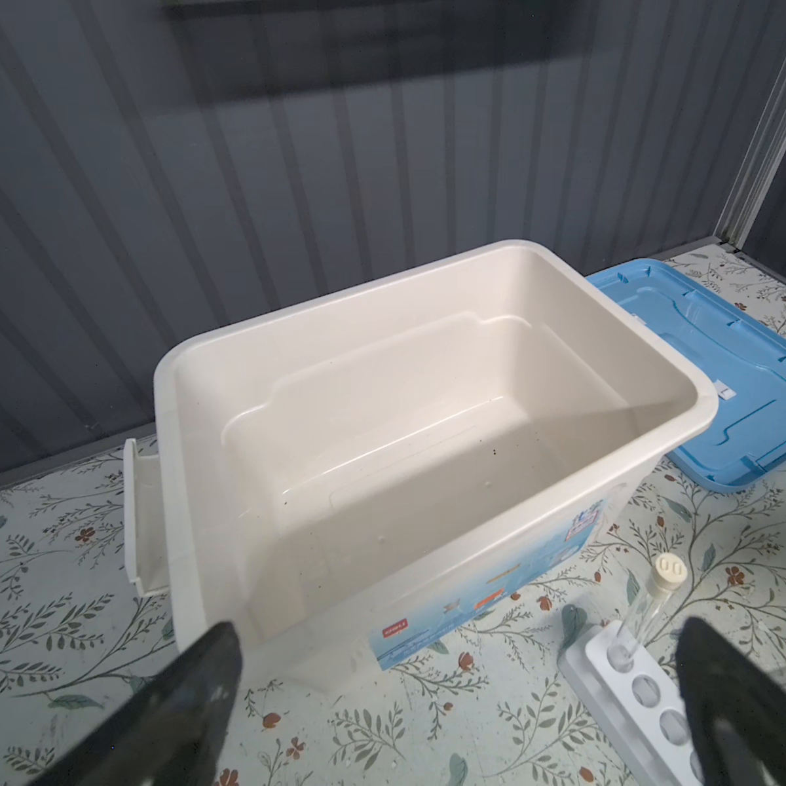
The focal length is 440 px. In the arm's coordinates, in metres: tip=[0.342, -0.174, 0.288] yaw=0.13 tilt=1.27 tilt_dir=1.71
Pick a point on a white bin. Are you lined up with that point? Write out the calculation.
White bin: at (410, 435)
Where the gripper would land if it went straight down: below the image
Error right in the image ~ -0.052 m
Error up in the image ~ 0.278 m
Image right, in the arm's axes = (cos(yaw), sin(yaw)) = (cos(0.13), sin(0.13)) = (0.992, 0.130)
Image up, in the arm's axes = (-sin(yaw), cos(yaw)) = (-0.130, 0.992)
Move = error right * image right + error up * image up = -0.052 * (0.992, 0.130) + 0.278 * (-0.130, 0.992) = (-0.088, 0.269) m
New position = tip + move = (0.342, -0.174) + (-0.088, 0.269) = (0.254, 0.095) m
Distance to move = sqrt((-0.088)**2 + 0.269**2) = 0.283 m
Lined up (within 0.02 m)? 0.283 >= 0.02, so no
